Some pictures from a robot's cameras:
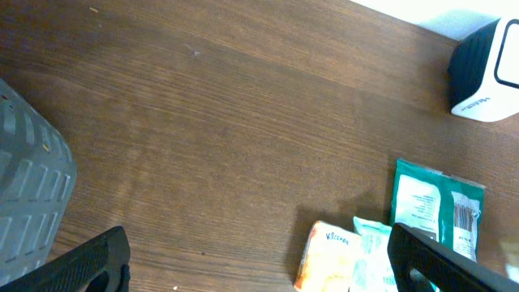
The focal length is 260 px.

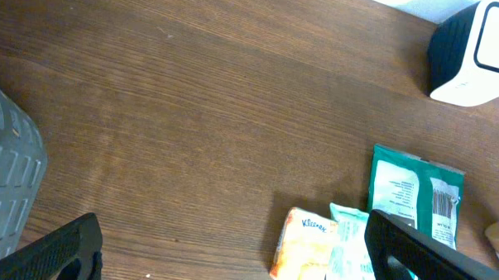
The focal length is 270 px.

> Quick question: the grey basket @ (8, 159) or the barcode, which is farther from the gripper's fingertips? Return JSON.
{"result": "barcode"}
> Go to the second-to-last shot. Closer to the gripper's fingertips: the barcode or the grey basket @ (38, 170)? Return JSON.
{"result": "grey basket"}
